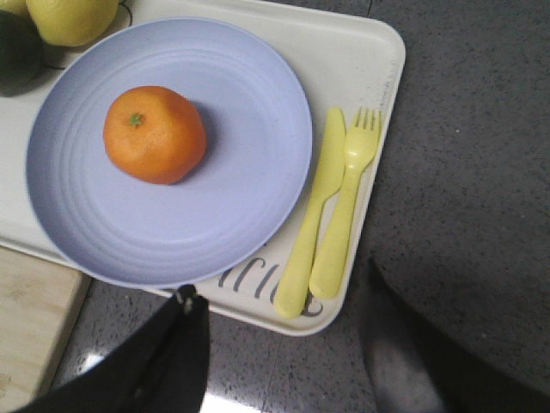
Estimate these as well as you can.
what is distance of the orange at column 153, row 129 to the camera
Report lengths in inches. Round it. I'd estimate 11 inches.
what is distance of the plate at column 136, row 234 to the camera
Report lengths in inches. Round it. I'd estimate 13 inches.
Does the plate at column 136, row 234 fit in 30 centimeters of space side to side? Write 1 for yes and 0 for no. 1
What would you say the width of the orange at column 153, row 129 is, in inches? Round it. Maybe 3 inches.
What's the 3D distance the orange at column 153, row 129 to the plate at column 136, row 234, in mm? That's roughly 94 millimeters.
